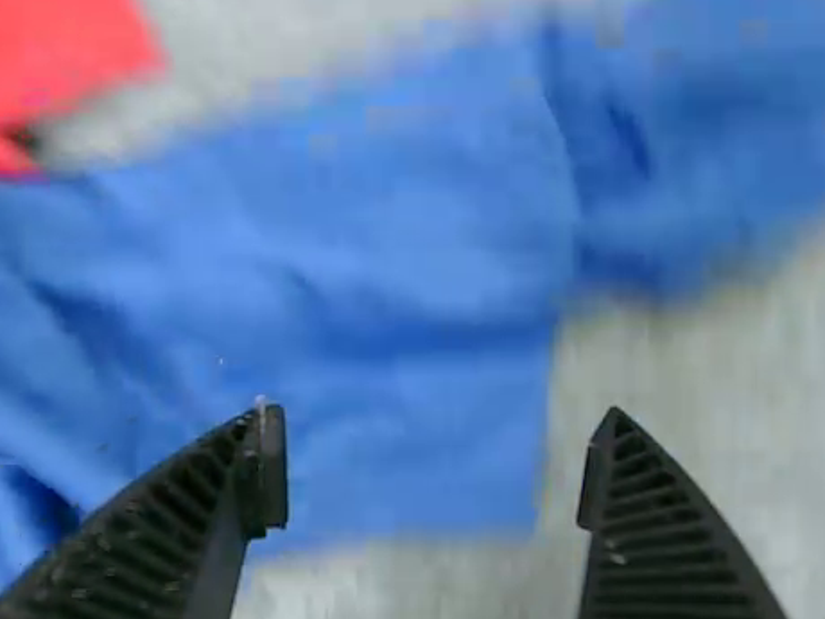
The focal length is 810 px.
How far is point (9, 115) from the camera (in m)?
0.247
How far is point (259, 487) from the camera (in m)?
0.121
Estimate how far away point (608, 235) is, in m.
0.259
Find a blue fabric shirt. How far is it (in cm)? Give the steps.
Location: (366, 253)
Endpoints: (280, 104), (418, 535)
Size in the image = sqrt((418 - 280)**2 + (535 - 104)**2) = 453 px
True size ~ 14.5 cm
Distance from the camera = focal length * true size / size in the image = 810 * 14.5 / 453 = 25.9 cm
